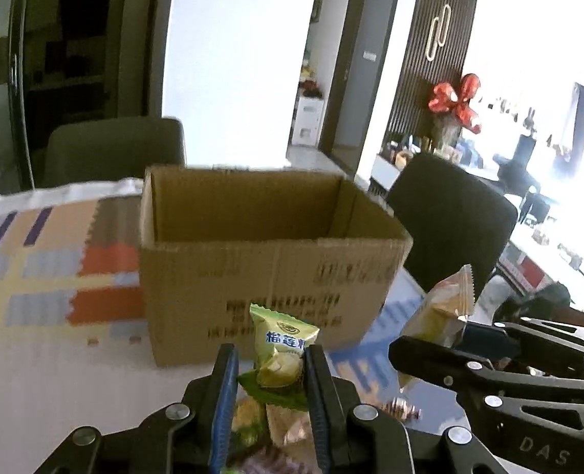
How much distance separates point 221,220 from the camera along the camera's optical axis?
366 mm

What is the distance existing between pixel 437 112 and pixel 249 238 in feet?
8.710

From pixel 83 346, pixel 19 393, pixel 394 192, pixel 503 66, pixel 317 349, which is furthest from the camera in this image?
pixel 503 66

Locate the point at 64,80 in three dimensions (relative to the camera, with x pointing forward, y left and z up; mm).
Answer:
(1790, 1757, 1333)

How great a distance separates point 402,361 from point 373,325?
0.262 meters

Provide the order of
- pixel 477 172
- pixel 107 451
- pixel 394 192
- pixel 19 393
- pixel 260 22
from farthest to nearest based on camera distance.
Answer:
1. pixel 477 172
2. pixel 260 22
3. pixel 394 192
4. pixel 19 393
5. pixel 107 451

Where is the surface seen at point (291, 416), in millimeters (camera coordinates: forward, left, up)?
(233, -1, -150)

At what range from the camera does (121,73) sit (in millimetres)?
1225

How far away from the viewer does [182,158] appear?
2.488ft

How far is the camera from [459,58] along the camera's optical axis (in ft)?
7.222

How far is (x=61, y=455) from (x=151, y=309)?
0.190m

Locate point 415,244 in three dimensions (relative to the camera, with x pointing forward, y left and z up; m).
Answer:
(0.824, -0.342, -0.015)

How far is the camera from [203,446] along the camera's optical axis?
6.3 cm

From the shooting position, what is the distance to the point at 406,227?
2.794 ft

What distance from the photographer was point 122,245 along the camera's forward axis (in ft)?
1.413

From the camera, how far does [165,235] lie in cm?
35.2

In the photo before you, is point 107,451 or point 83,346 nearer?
point 107,451

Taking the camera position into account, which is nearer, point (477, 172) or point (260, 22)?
point (260, 22)

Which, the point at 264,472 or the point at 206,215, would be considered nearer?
the point at 264,472

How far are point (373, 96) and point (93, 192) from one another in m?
2.648

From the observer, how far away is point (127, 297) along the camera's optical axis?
13.62 inches

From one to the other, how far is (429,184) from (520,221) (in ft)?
11.269

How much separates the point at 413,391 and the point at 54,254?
53.2 centimetres
